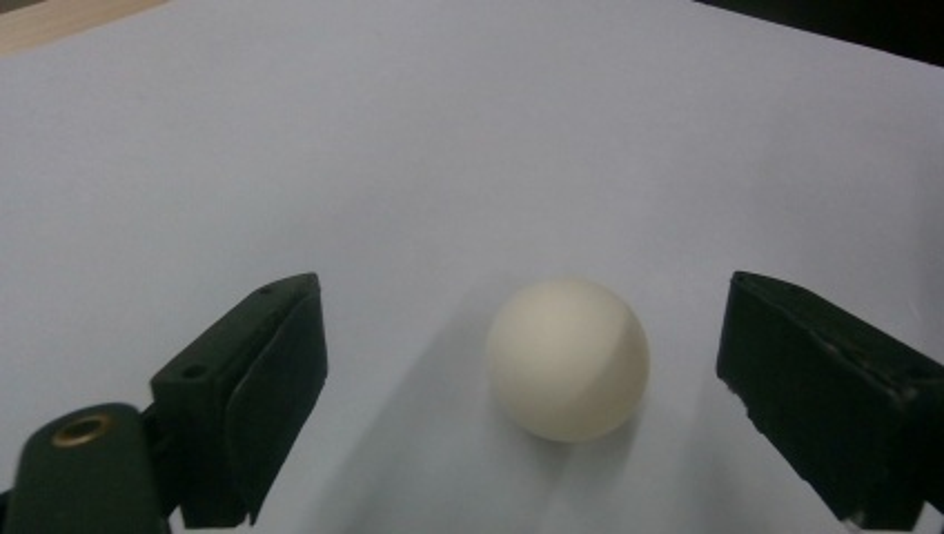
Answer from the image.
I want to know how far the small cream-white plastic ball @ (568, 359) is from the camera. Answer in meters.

0.105

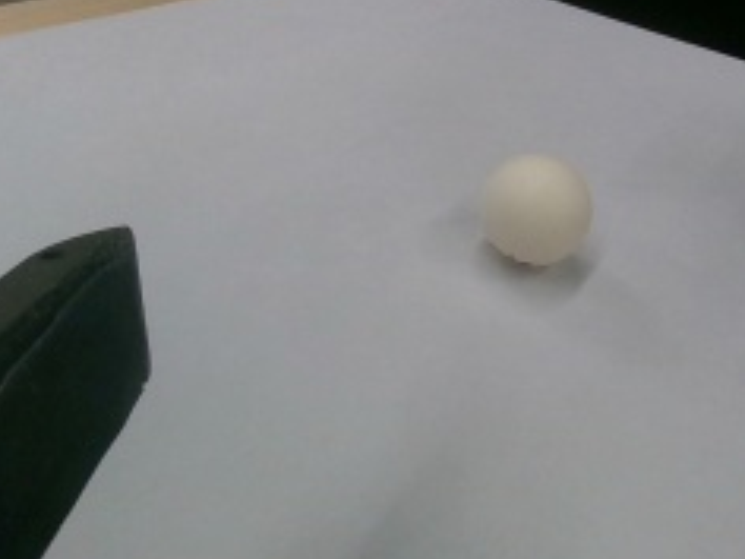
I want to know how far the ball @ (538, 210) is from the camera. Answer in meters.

0.231

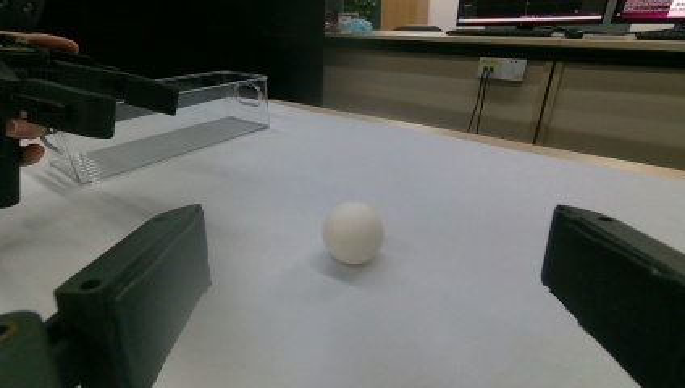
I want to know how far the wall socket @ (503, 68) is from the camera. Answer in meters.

1.380

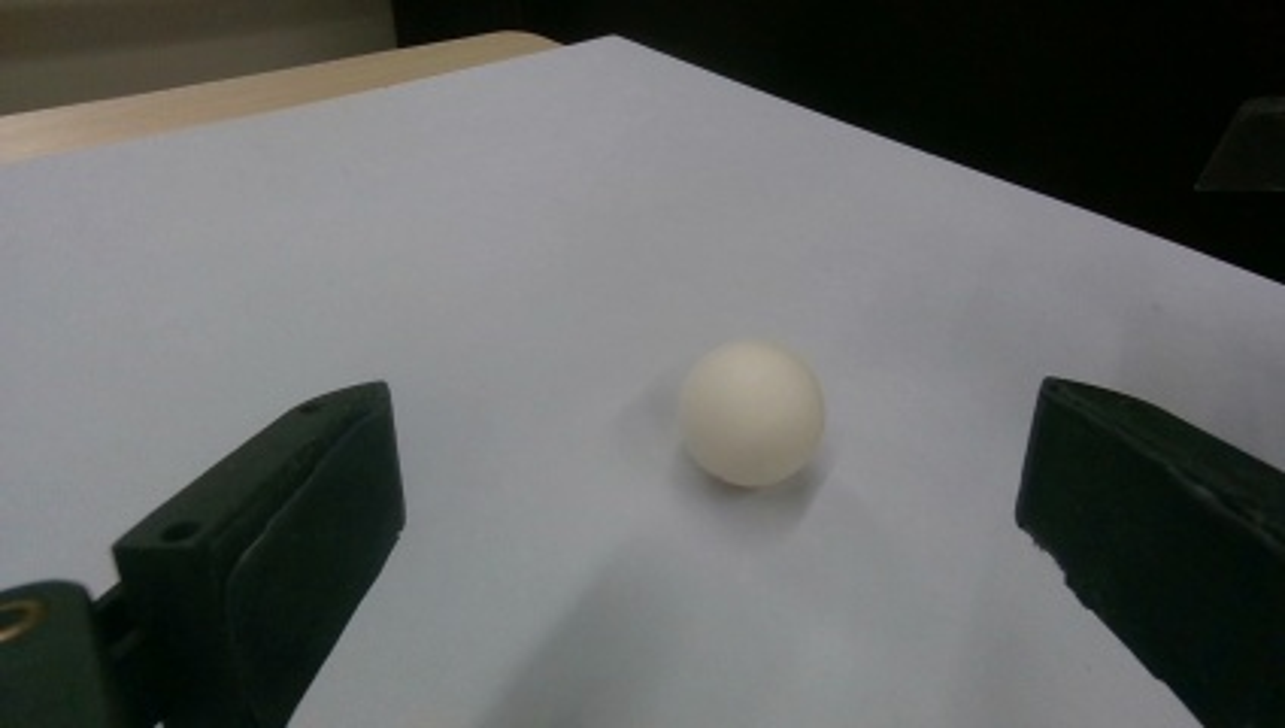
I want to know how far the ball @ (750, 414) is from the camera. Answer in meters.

0.166

